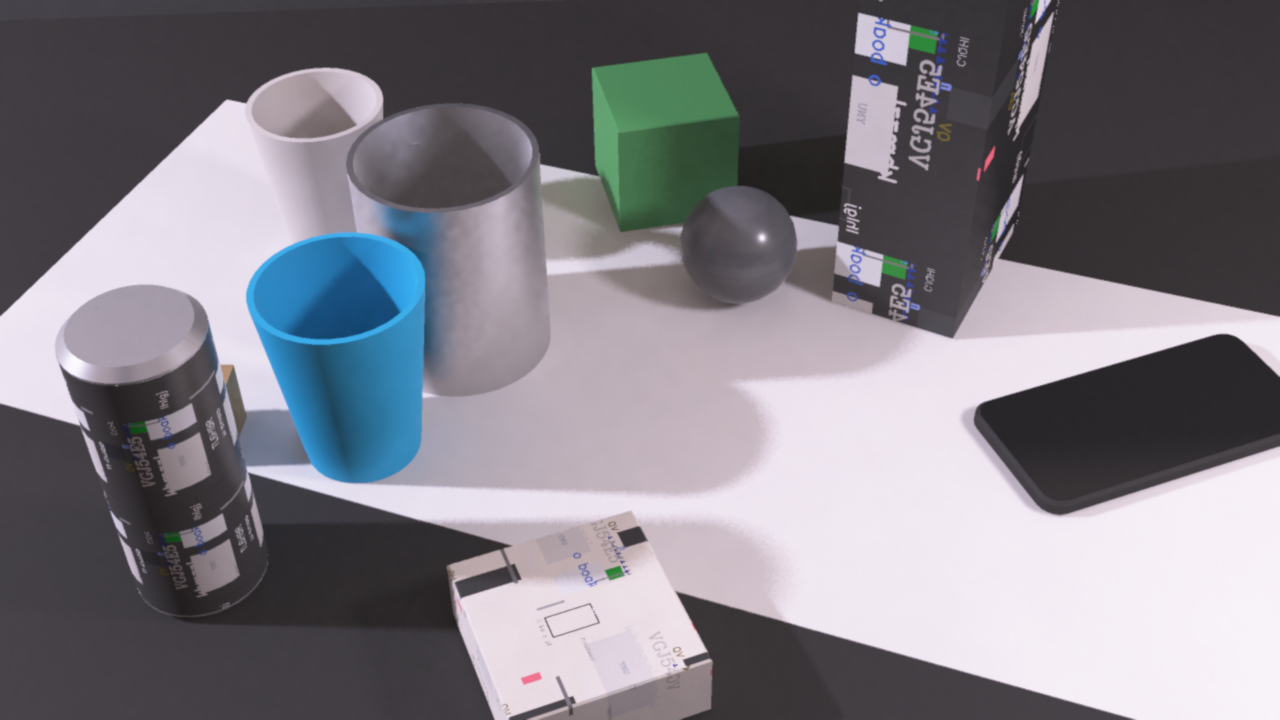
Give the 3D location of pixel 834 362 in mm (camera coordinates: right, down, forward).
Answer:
(91, 1, 727)

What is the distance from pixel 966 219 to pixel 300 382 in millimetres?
300

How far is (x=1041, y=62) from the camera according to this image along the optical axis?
725 millimetres

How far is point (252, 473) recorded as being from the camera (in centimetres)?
67.8

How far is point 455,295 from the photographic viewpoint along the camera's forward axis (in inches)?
26.48

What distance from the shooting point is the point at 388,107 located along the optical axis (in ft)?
2.942

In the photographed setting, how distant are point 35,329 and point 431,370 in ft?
0.674

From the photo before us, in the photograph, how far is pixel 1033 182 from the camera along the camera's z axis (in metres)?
0.834

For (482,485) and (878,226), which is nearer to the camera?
(482,485)

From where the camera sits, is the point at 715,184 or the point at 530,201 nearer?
the point at 530,201

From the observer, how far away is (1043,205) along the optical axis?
2.686 feet

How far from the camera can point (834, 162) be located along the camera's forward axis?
0.850 m

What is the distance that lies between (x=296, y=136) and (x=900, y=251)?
306mm

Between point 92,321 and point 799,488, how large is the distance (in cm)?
29.6

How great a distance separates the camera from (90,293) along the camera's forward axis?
77.1cm

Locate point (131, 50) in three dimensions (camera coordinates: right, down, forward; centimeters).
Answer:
(-31.1, -18.9, 94.8)

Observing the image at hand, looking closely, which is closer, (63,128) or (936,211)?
(936,211)

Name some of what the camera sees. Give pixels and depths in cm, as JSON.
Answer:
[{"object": "cup", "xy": [312, 162], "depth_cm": 72.8}, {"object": "mug", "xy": [466, 243], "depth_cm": 65.5}]
